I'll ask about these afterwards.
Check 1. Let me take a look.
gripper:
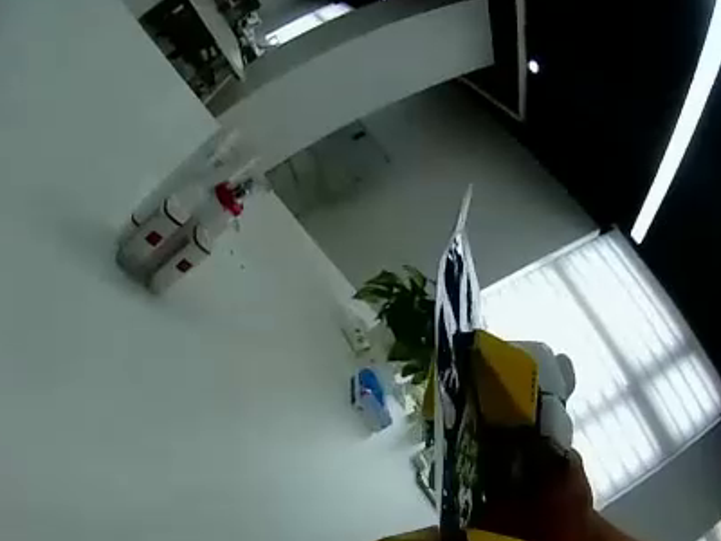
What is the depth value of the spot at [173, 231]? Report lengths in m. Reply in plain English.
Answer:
Approximately 0.35 m.
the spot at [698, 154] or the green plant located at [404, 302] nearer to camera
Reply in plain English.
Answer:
Looks like the green plant located at [404, 302].
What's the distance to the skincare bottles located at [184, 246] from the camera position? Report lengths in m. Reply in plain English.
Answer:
Depth: 0.37 m.
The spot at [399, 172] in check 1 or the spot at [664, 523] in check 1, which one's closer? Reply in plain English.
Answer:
It's the spot at [664, 523] in check 1.
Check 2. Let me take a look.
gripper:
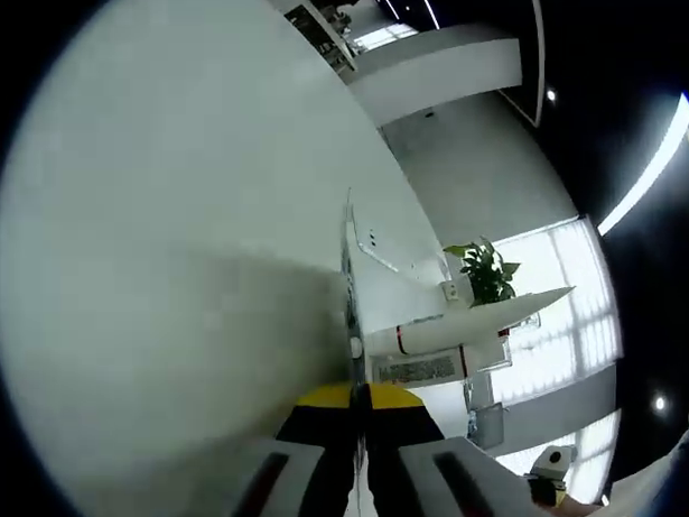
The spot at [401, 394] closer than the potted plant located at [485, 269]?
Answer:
yes
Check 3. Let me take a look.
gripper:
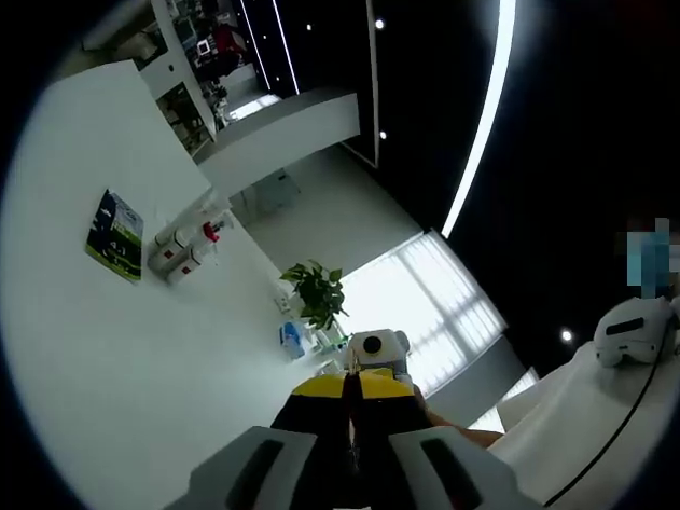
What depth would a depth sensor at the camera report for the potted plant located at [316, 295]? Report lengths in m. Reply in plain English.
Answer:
It's roughly 1.12 m from the lens.
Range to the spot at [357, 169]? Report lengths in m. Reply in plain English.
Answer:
Somewhere near 3.49 m.
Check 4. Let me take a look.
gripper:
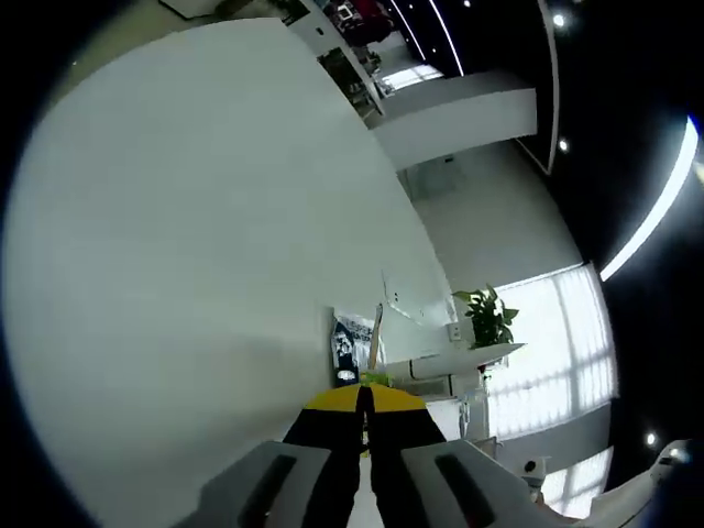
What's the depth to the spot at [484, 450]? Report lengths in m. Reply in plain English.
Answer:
Its depth is about 1.35 m.
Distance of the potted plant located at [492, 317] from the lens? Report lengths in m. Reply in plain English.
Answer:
The camera is 0.95 m from the potted plant located at [492, 317].
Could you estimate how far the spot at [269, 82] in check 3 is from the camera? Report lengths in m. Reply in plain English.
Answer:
4.80 m from the camera.
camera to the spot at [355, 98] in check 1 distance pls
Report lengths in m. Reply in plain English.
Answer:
The spot at [355, 98] in check 1 sits about 2.71 m away.
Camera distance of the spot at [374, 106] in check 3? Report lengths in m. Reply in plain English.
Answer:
The spot at [374, 106] in check 3 sits about 2.37 m away.
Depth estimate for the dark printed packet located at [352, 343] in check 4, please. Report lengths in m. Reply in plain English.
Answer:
It's 0.24 m away.
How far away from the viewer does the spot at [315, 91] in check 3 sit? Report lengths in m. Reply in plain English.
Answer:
It's 2.55 m away.
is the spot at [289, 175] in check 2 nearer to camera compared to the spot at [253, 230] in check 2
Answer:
no
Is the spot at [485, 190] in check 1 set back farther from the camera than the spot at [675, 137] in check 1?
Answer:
yes
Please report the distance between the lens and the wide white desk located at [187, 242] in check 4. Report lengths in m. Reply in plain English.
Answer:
Looks like 0.11 m.
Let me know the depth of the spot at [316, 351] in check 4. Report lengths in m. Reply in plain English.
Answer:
Roughly 0.20 m.
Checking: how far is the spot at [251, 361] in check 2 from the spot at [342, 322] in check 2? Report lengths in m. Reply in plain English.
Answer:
Approximately 0.10 m.
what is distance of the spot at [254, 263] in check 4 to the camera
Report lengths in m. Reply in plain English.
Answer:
Roughly 0.16 m from the viewpoint.
